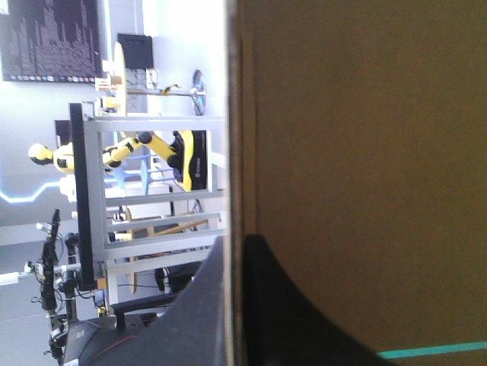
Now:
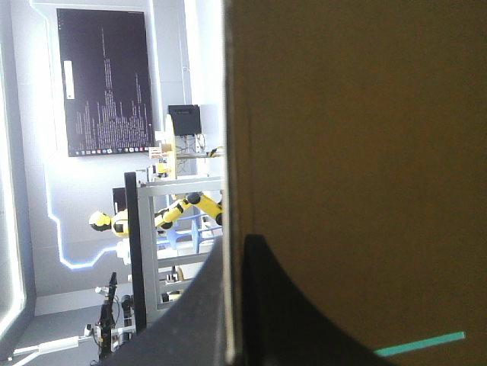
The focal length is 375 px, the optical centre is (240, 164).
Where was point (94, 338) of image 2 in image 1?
[36, 276]
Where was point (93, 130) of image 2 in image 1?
[32, 53]
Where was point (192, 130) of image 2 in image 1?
[144, 64]
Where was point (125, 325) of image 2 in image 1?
[69, 262]
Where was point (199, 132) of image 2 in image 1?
[151, 67]
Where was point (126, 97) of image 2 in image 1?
[70, 19]
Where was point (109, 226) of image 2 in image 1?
[51, 161]
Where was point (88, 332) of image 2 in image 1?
[29, 269]
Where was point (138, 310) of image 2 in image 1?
[83, 250]
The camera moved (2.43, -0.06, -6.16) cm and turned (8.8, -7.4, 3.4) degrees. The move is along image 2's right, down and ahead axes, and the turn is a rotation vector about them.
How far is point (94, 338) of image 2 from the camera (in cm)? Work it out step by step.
In image 1: (36, 276)
Lens distortion: small
Without the rotation = (36, 276) rotated by (-8.8, 7.4, -3.4) degrees = (93, 344)
Disparity in y = 344 − 338 = 6 px, too small to triangulate
Depth by eye ≈ 180.0 cm
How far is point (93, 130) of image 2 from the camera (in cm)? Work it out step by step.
In image 1: (32, 53)
Lens distortion: small
Without the rotation = (32, 53) rotated by (-8.8, 7.4, -3.4) degrees = (92, 128)
Disparity in y = 128 − 130 = -2 px, too small to triangulate
Depth by eye ≈ 503.9 cm
